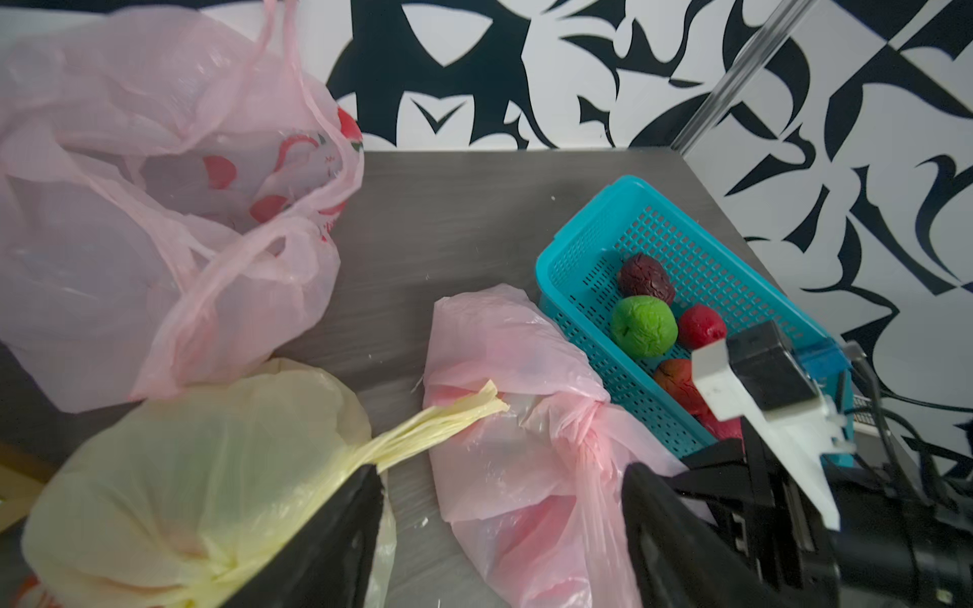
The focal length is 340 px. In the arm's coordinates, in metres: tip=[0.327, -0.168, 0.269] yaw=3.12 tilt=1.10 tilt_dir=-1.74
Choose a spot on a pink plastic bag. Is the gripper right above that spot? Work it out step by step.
Pink plastic bag: at (528, 471)
Going straight down, the gripper lands at: (410, 528)
Gap right in the picture: about 0.070 m
Gap up in the picture: about 0.030 m
Picture right, in the arm's axes = (cos(yaw), sin(yaw)) = (cos(3.12), sin(3.12)) = (-1.000, 0.022)
Picture up, in the arm's axes = (-sin(yaw), cos(yaw)) = (-0.022, -1.000)
Move = gap right * picture right + gap up * picture up = 0.070 * (-1.000, 0.022) + 0.030 * (-0.022, -1.000) = (-0.071, -0.028) m
New position = tip + move = (0.327, -0.168) + (-0.071, -0.028) = (0.256, -0.196) m
Distance to move = sqrt((-0.071)^2 + (-0.028)^2) = 0.076 m
Lined up (within 0.02 m)? 0.076 >= 0.02, so no
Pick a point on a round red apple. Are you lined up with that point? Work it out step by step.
Round red apple: at (701, 324)
Going straight down, the gripper lands at: (410, 528)
Gap right in the picture: about 0.341 m
Gap up in the picture: about 0.212 m
Picture right, in the arm's axes = (cos(yaw), sin(yaw)) = (cos(3.12), sin(3.12)) = (-1.000, 0.022)
Picture up, in the arm's axes = (-sin(yaw), cos(yaw)) = (-0.022, -1.000)
Move = gap right * picture right + gap up * picture up = 0.341 * (-1.000, 0.022) + 0.212 * (-0.022, -1.000) = (-0.346, -0.204) m
New position = tip + move = (0.327, -0.168) + (-0.346, -0.204) = (-0.019, -0.372) m
Distance to move = sqrt((-0.346)^2 + (-0.204)^2) = 0.402 m
Lined up (within 0.02 m)? 0.402 >= 0.02, so no
